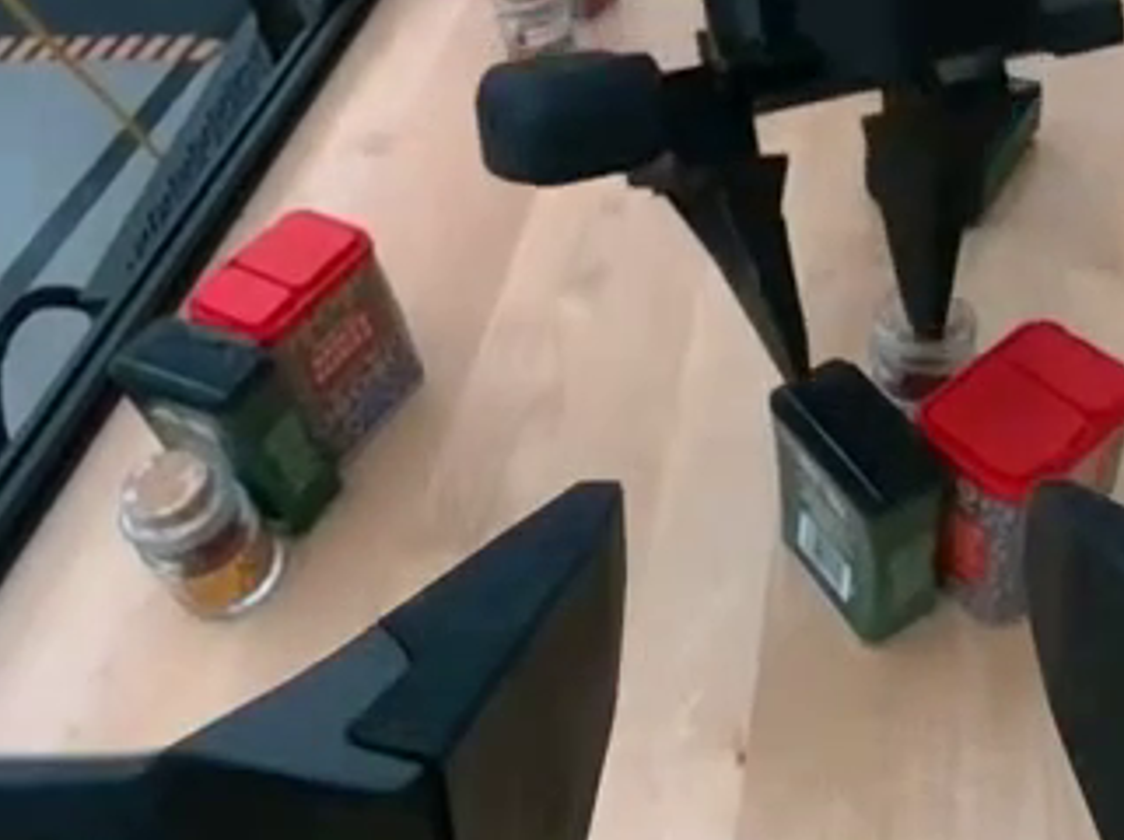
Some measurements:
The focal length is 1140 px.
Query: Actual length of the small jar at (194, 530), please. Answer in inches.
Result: 2.6 inches
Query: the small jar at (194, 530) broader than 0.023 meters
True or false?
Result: true
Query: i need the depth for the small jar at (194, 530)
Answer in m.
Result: 0.392 meters
